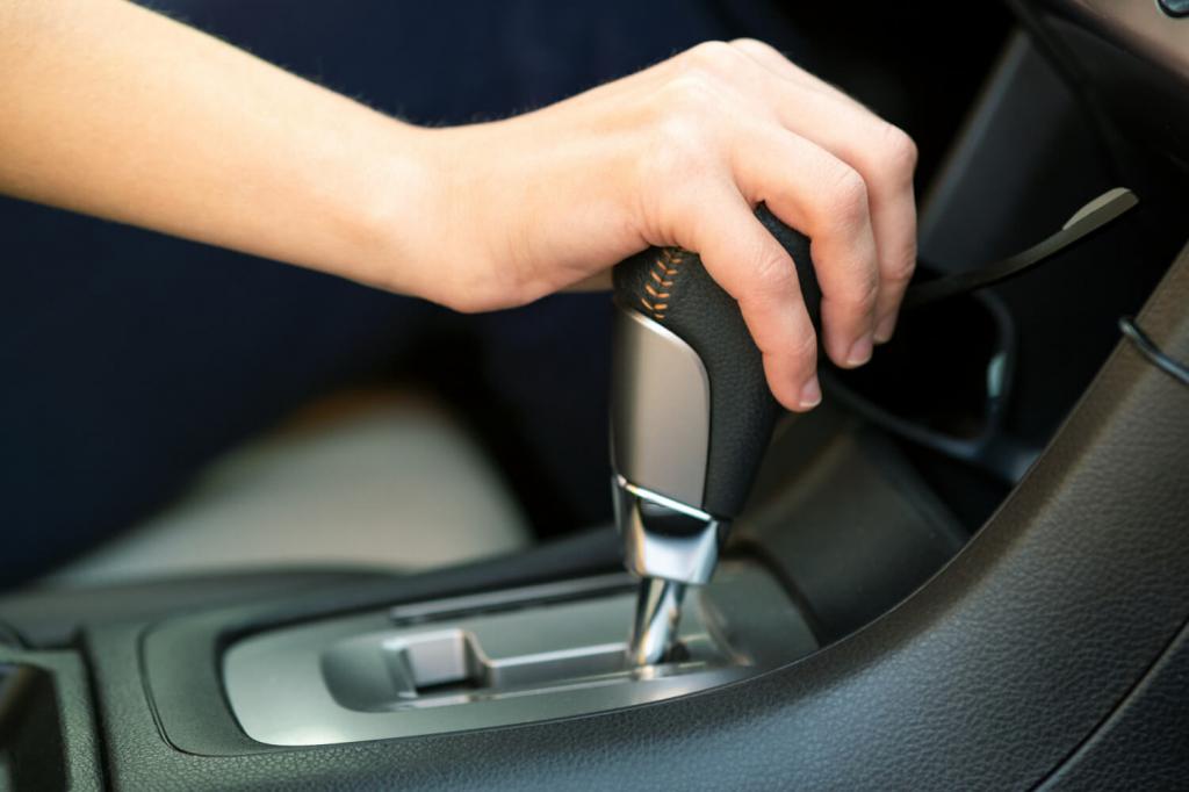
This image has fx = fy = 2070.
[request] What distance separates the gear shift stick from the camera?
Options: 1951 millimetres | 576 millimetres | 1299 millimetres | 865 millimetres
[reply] 576 millimetres
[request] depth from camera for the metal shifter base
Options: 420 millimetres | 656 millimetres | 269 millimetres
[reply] 656 millimetres
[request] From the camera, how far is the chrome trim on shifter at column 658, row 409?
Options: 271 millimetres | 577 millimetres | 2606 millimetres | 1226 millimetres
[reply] 577 millimetres
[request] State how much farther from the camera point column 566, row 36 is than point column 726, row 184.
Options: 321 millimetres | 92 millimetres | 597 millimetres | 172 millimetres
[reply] 321 millimetres
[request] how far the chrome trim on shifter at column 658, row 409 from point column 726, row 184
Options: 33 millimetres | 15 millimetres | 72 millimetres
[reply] 72 millimetres
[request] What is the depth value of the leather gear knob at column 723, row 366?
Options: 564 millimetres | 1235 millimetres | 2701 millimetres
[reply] 564 millimetres
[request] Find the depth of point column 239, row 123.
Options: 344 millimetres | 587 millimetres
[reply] 587 millimetres
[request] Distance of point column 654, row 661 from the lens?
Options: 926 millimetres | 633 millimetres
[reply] 633 millimetres
